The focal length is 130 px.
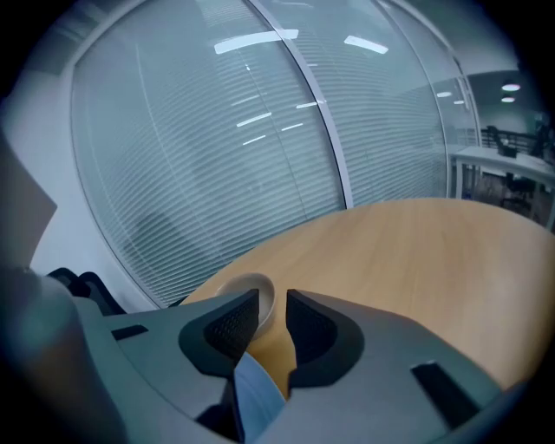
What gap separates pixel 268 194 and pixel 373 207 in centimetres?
33.3

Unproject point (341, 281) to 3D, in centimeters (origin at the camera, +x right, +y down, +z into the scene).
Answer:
(10.5, 9.3, 19.1)

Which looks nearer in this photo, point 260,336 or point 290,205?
point 260,336

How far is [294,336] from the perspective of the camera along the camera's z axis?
8.5 cm

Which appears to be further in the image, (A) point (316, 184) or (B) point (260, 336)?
(A) point (316, 184)

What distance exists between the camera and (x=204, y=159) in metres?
0.354

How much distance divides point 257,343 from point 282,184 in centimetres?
40.8

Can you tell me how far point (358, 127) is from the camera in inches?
14.18

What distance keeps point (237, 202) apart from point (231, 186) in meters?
0.056

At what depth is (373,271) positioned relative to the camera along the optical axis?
6.95 inches

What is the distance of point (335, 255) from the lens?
9.80 inches

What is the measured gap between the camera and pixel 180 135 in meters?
0.313

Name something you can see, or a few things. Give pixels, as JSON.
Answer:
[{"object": "bowl", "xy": [266, 300]}]

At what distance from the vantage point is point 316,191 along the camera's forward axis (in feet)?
1.451

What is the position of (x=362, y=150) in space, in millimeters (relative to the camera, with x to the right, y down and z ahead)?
(315, -271, 391)

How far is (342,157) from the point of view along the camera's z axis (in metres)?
0.389

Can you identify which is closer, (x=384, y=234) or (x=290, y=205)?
(x=384, y=234)

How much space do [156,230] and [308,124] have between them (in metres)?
0.665
